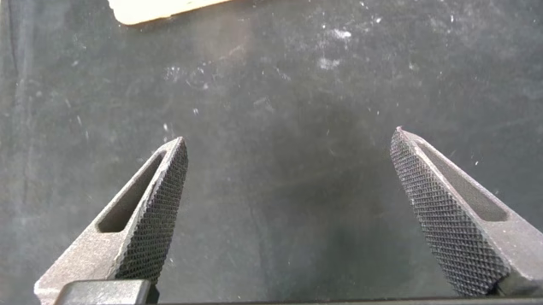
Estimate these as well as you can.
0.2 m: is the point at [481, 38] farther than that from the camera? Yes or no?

yes

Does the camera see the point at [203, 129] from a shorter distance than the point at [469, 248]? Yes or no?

no

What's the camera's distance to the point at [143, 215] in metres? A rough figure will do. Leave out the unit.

0.08

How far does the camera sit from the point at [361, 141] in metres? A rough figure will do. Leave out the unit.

0.31

